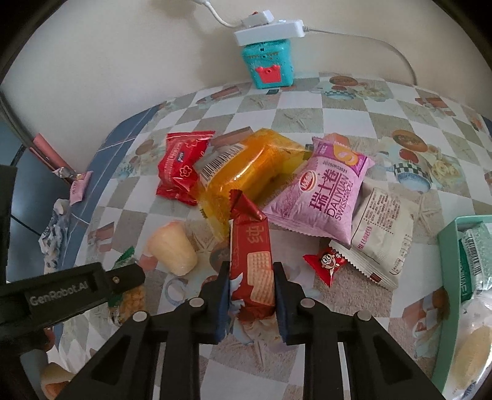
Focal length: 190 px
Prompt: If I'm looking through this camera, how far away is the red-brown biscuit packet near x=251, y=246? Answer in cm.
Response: It's about 11.3 cm away.

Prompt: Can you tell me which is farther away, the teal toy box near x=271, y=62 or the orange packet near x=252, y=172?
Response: Looks like the teal toy box.

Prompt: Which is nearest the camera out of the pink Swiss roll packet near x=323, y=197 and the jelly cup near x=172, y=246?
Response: I'd say the pink Swiss roll packet.

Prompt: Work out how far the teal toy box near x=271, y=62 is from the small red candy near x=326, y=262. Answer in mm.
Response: 308 mm or so.

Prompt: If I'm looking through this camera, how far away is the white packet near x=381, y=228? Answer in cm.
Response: The white packet near x=381, y=228 sits about 11.5 cm away.

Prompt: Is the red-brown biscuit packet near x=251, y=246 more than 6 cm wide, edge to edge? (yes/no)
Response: no

